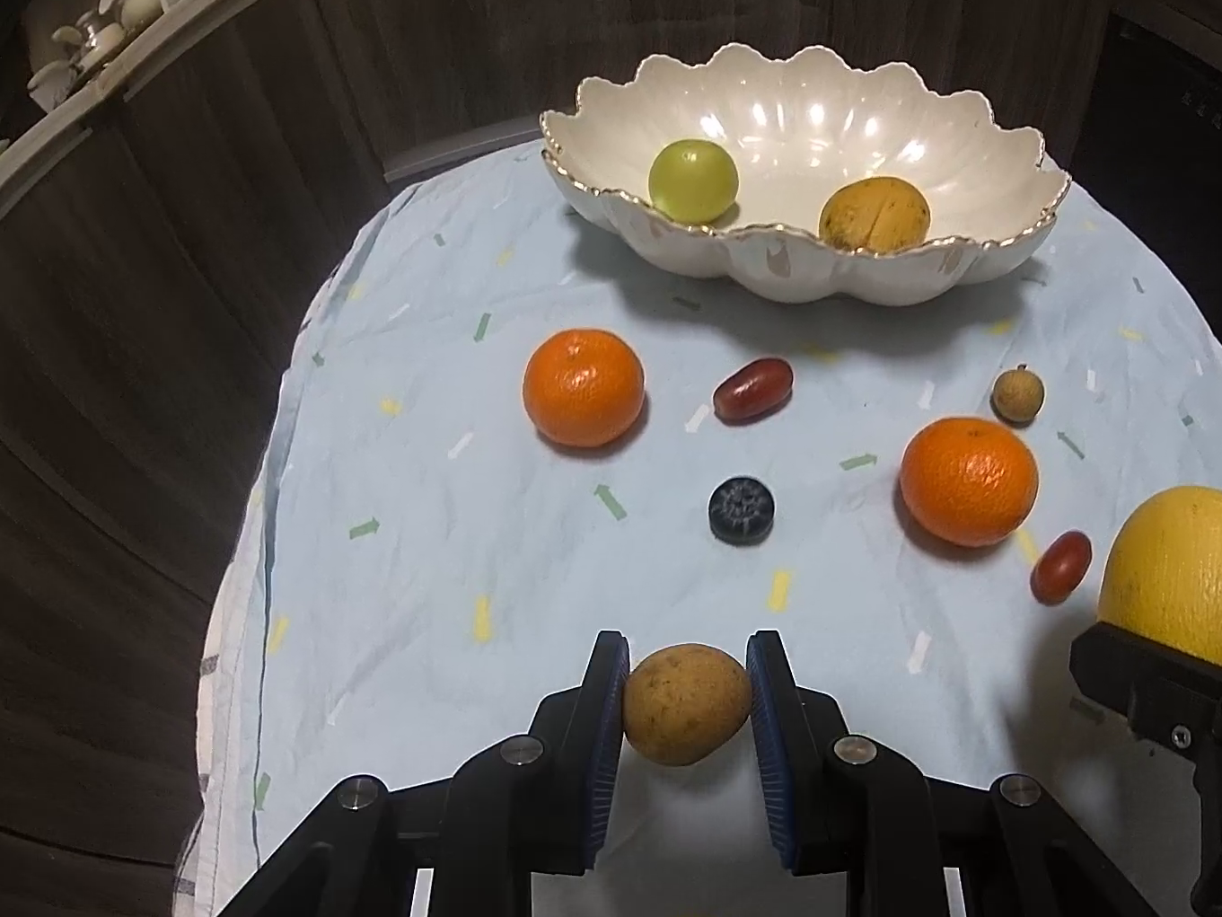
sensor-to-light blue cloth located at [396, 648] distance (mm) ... 166
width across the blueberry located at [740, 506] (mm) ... 21
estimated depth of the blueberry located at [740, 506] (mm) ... 176
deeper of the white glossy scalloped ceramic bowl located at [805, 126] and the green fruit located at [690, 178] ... white glossy scalloped ceramic bowl
